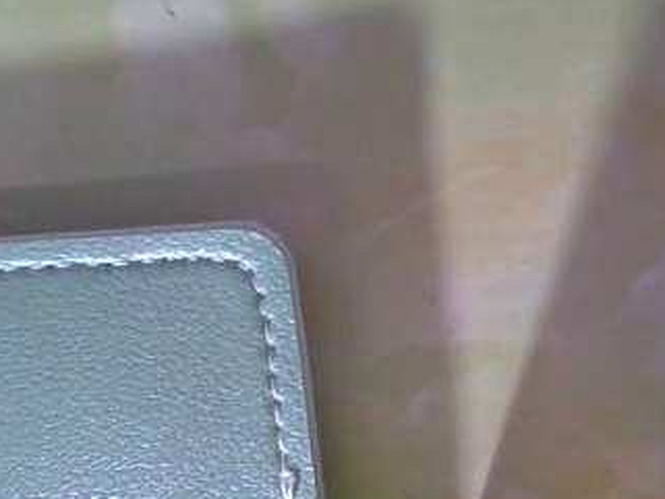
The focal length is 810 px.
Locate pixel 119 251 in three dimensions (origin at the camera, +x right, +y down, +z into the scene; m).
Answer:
(-0.022, 0.000, 0.091)

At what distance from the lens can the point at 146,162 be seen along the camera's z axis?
0.091 meters

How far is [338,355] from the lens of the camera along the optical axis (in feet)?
0.301

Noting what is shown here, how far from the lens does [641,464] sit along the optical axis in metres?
0.087

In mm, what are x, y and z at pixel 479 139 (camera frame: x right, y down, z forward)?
(15, -11, 83)

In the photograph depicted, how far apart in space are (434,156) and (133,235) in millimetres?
33

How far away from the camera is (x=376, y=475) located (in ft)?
0.308

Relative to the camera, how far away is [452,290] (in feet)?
0.286

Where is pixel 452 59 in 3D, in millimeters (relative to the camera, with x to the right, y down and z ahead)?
(12, -20, 82)

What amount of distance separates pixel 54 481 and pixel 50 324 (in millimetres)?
19

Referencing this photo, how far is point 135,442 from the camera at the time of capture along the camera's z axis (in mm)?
95

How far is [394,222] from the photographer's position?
87 millimetres

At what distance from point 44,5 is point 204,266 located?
32 millimetres

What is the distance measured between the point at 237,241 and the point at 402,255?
1.8 cm

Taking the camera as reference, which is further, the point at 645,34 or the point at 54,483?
the point at 54,483

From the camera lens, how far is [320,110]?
3.39 inches

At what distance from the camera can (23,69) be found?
0.092 metres

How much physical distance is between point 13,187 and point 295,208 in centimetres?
3.2

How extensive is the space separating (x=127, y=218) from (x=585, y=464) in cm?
5.8
